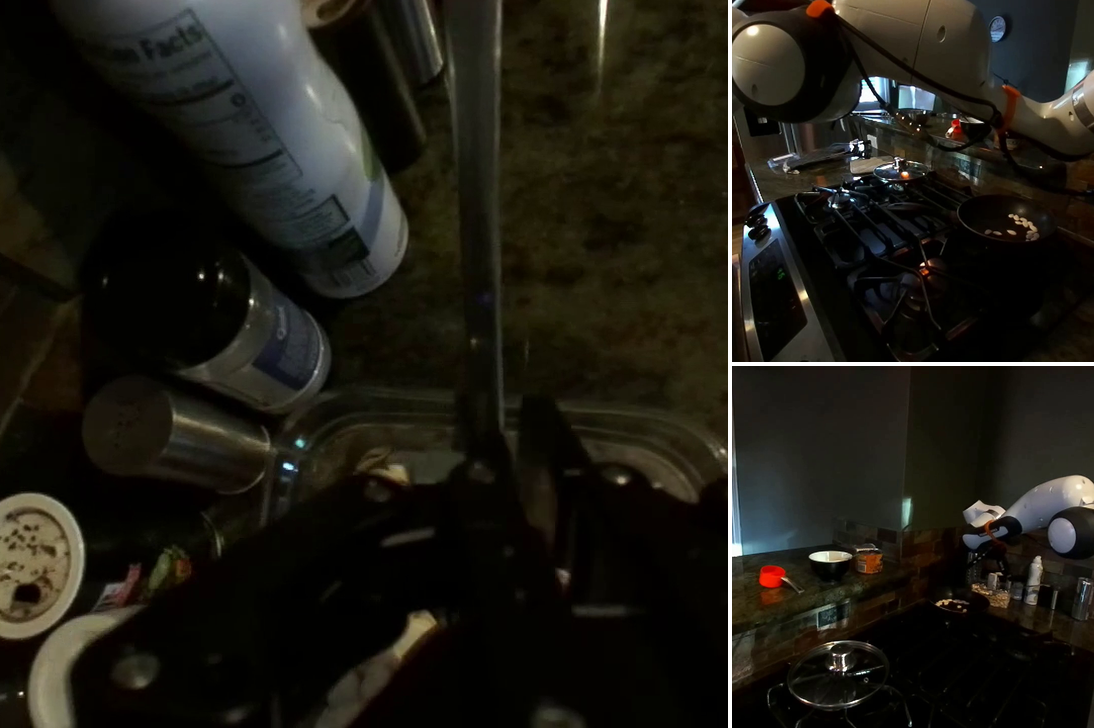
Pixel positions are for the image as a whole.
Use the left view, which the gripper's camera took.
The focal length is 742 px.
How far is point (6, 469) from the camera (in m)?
0.23
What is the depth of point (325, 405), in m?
0.30
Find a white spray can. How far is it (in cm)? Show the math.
Pixel: (280, 152)
Edges: (194, 163), (314, 44)
Size in pixels = √((314 - 194)² + (163 - 44)²) = 169 px
True size ≈ 4.6 cm
Depth = focal length × true size / size in pixels = 742 × 4.6 / 169 = 20.2 cm
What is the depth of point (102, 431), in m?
0.23
